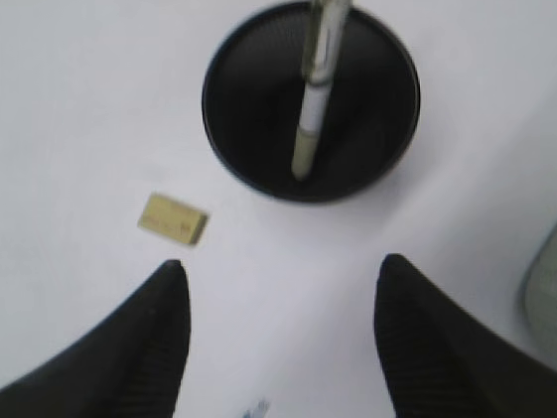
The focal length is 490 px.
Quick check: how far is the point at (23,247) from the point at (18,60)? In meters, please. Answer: approximately 0.113 m
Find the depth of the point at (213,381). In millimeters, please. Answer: approximately 282 mm
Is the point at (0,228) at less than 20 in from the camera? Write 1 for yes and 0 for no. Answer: 1
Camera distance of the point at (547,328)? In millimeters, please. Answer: approximately 212 mm
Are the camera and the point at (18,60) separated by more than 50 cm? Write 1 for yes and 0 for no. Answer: 0
